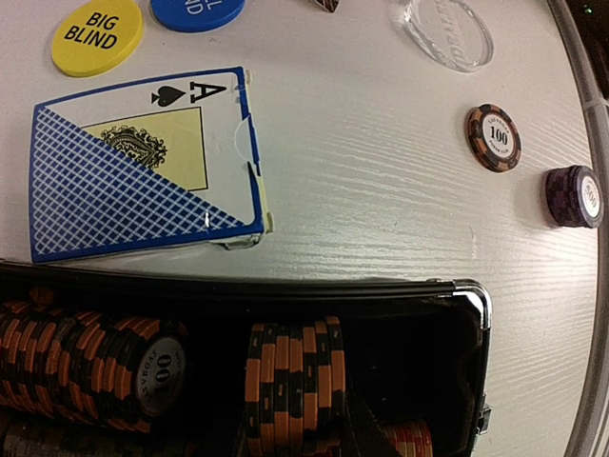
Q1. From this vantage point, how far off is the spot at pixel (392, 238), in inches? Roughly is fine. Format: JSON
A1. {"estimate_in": 6}

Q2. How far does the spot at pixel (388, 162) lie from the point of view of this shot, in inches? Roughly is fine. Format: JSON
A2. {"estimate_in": 6}

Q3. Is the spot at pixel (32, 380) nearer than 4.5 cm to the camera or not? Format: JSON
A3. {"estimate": false}

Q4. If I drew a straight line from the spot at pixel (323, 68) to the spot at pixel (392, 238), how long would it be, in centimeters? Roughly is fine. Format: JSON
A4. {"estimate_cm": 9}

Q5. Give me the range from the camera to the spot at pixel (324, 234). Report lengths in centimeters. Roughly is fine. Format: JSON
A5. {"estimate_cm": 13}

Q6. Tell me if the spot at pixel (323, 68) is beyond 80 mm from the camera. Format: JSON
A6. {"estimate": true}

